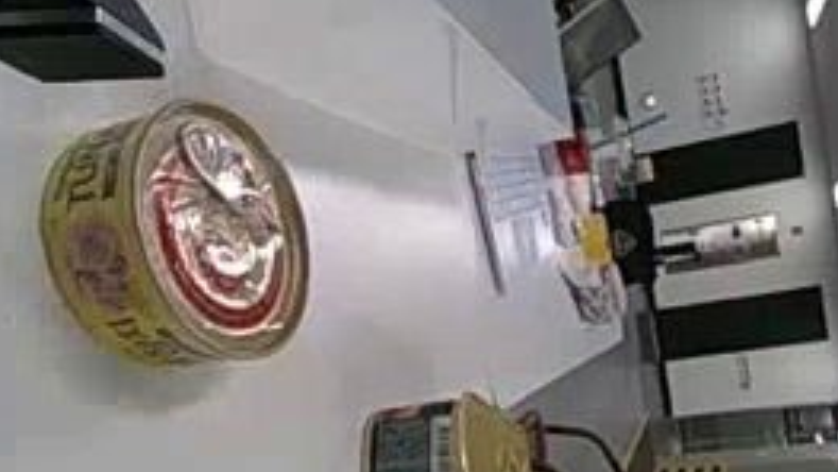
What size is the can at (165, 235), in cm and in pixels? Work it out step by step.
Real size ≈ 7.9 cm
Endpoints: (47, 248), (304, 221)
Size in the image = √((304 - 47)² + (248 - 221)²) = 258 px
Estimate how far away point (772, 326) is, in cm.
716.6
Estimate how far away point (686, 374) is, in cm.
747.9
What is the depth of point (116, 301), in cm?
17.6
